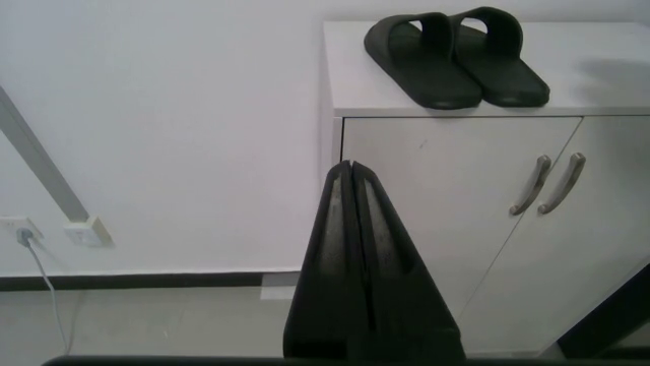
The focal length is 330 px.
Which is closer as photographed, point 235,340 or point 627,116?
point 627,116

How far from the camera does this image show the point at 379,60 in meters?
0.33

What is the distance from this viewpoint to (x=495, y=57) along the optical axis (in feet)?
1.07

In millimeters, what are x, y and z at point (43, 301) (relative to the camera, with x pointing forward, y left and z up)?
(815, 691, -282)

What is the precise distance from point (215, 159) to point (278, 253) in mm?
297

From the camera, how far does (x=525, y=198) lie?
349 millimetres

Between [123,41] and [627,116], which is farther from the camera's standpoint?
[123,41]

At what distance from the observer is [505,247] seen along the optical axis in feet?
1.38

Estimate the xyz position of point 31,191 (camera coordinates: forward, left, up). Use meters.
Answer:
(0.628, 0.554, -0.008)

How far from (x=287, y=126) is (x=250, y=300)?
0.49 meters

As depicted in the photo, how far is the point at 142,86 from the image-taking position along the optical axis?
0.51 m

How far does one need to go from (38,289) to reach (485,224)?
102.9 centimetres

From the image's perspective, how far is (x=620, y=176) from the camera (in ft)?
1.14

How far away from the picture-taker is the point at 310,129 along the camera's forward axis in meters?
0.56

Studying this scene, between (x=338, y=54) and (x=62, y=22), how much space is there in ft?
1.28

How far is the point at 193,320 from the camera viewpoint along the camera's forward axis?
31.43 inches

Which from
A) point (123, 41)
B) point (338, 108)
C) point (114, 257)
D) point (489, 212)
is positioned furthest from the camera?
point (114, 257)

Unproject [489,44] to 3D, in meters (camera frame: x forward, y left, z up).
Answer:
(0.351, -0.179, 0.153)

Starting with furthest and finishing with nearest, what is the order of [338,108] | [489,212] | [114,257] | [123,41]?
1. [114,257]
2. [123,41]
3. [489,212]
4. [338,108]

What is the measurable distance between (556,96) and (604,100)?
0.04 m

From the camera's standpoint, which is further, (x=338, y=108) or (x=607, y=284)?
(x=607, y=284)

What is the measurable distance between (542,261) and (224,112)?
1.713 ft

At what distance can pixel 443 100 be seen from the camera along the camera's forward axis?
10.40 inches
